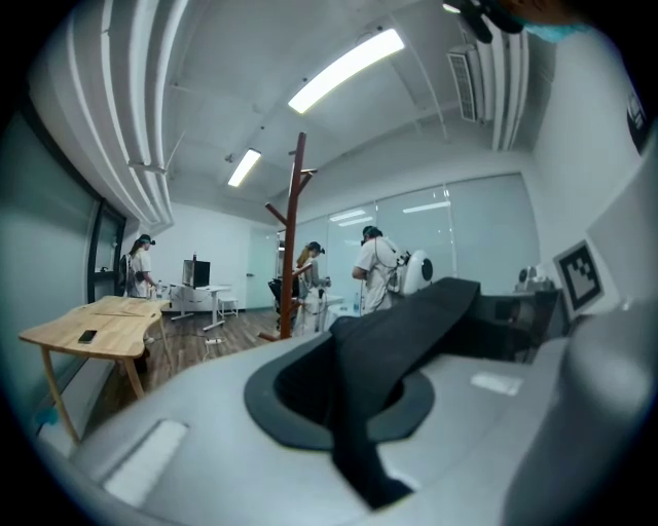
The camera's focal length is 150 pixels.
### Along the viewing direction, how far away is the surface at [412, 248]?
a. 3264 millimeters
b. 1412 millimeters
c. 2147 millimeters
c

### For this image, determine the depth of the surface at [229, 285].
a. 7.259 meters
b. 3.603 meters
b

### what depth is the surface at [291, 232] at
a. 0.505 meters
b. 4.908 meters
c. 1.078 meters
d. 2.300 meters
a

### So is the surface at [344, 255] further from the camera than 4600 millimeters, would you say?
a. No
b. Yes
a

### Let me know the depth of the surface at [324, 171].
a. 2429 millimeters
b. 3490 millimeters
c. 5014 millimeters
b

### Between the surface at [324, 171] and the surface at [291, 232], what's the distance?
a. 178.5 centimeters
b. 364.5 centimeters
b

